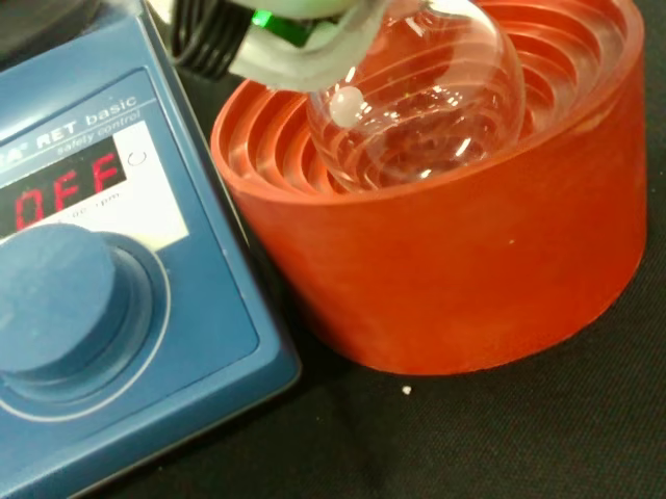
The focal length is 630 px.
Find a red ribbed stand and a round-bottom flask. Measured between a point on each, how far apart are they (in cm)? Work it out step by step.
Red ribbed stand: pixel (468, 250), depth ≈ 11.4 cm
Round-bottom flask: pixel (416, 105), depth ≈ 13.9 cm
Difference across the image ≈ 3.2 cm
Depth difference = 13.9 - 11.4 = 2.5 cm
Total distance = √(difference across the image² + depth difference²) = √(3.2² + 2.5²) = 4.1 cm
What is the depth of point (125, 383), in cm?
12.3
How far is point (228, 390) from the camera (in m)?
0.121
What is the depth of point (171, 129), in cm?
15.3
